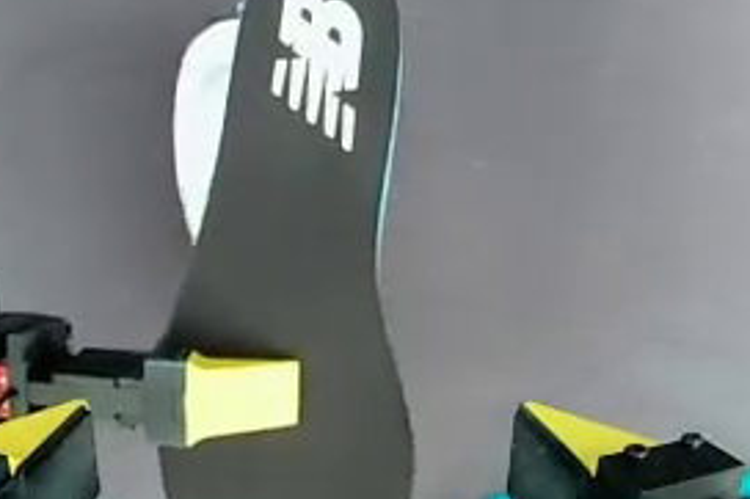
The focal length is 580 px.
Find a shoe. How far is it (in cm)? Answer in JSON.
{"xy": [208, 103], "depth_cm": 31.7}
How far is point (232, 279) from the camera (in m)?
0.176
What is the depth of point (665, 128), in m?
0.394
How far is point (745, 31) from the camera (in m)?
0.380
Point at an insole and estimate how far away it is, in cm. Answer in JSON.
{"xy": [299, 232], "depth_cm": 17.7}
